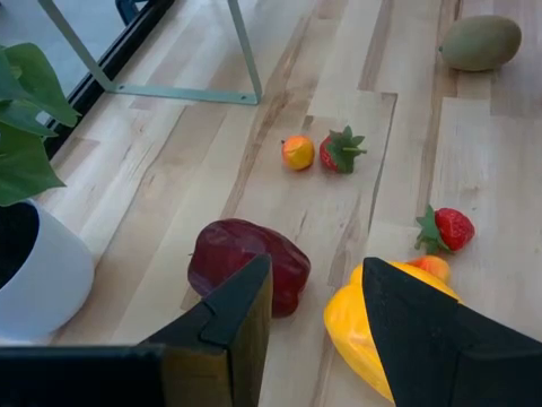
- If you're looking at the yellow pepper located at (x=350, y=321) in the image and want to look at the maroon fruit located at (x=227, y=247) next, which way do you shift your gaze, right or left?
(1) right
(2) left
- (2) left
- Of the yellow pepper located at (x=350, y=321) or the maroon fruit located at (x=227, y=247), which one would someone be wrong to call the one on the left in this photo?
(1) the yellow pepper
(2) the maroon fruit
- (1) the yellow pepper
